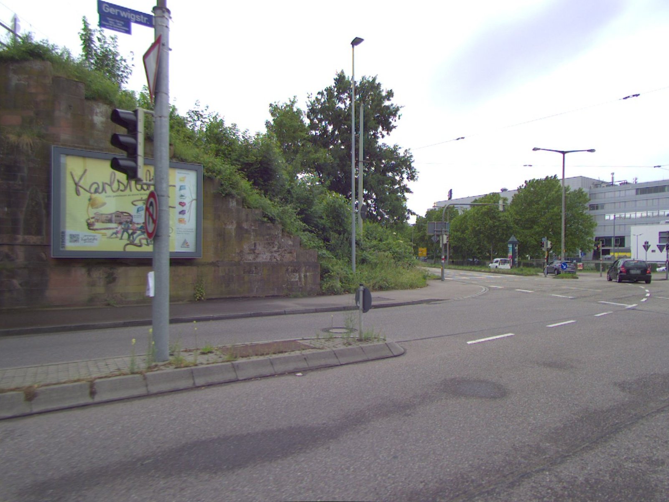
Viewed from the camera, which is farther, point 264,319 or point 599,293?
point 599,293

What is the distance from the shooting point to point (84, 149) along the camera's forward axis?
1102 cm

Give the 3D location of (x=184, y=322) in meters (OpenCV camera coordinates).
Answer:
(-3.29, 1.51, 8.99)

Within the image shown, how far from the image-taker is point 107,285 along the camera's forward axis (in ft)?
37.8

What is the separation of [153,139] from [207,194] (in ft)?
27.8

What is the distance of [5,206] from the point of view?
10.3 m

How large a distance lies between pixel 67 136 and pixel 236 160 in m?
6.39

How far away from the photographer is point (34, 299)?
10610 millimetres

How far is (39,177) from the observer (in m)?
10.7

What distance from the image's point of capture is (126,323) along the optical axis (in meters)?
8.70

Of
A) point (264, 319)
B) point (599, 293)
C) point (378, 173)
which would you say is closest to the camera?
point (264, 319)

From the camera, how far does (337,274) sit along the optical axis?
53.4 ft

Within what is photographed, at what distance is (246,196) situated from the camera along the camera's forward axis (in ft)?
46.5

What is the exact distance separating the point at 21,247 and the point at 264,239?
6824 mm

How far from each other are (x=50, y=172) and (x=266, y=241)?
648 cm

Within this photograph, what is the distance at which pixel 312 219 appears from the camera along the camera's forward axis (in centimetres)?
1925

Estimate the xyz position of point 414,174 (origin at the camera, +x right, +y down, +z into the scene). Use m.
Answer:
(9.49, -8.60, 48.61)

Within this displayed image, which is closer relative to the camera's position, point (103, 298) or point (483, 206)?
point (103, 298)

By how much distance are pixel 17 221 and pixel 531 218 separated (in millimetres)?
76391

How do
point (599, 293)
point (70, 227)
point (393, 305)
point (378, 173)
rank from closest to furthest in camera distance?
point (70, 227), point (393, 305), point (599, 293), point (378, 173)

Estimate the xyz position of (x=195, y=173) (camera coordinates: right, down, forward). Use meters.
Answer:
(-4.29, -2.29, 12.70)

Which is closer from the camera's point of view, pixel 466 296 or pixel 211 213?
pixel 211 213

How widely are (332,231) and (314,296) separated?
605 centimetres
